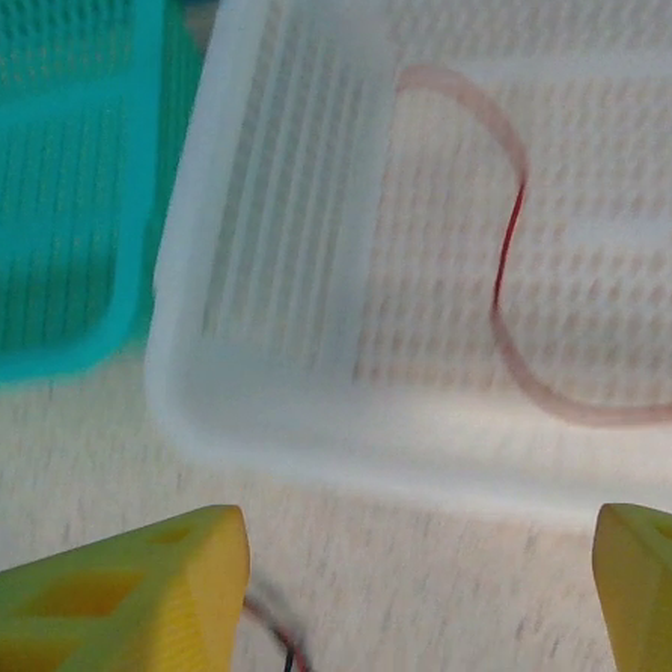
Prompt: When the teal basket at 65,61 is dragged toward the photo's centre, which side of it leads, left or right?
Response: Right.

Prompt: If the teal basket at 65,61 were slid straight up to the top edge of the photo, would it still be in the right half?
Response: No.

